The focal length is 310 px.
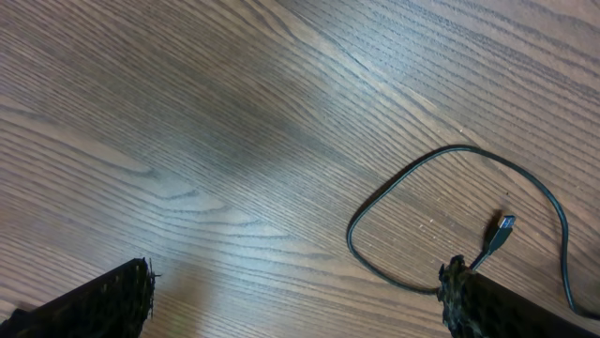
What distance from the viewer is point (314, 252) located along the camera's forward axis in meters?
0.29

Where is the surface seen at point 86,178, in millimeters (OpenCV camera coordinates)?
(-181, 8, 255)

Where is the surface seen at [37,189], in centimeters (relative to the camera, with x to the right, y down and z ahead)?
(-22.5, 1.7, 25.6)

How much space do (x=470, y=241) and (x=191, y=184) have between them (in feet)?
0.89

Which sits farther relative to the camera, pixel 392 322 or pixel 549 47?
pixel 392 322

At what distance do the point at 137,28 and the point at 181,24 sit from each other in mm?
32

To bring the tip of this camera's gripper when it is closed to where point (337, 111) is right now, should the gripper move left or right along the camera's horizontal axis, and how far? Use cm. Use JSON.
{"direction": "right", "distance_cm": 3.0}

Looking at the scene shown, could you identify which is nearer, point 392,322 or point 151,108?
point 151,108

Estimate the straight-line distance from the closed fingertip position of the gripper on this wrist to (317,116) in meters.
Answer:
0.17

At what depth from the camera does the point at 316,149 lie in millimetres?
256

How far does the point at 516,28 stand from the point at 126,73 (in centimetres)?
29.7

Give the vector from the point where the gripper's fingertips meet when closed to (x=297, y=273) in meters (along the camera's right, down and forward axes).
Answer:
(-0.003, 0.070, 0.207)

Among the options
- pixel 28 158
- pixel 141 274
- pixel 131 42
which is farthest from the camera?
pixel 28 158

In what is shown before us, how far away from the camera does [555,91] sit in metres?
0.25

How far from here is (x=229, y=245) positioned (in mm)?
286

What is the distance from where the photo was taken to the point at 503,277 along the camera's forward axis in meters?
0.32

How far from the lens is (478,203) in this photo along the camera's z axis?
0.28 meters

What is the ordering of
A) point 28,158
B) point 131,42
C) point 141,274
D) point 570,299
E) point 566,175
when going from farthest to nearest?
point 570,299 → point 566,175 → point 28,158 → point 131,42 → point 141,274

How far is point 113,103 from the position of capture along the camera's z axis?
0.23 meters

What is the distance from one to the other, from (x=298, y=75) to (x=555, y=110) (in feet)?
0.72

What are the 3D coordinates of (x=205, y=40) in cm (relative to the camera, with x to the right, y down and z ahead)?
(-7.0, -9.4, 22.1)

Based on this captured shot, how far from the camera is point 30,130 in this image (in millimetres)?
238

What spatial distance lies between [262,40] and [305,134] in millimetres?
78

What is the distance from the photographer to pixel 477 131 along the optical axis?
0.26 meters

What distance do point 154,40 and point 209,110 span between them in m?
0.06

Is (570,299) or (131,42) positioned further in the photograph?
(570,299)

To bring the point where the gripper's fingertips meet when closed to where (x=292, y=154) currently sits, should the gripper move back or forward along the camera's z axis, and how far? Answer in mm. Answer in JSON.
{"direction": "forward", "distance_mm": 162}
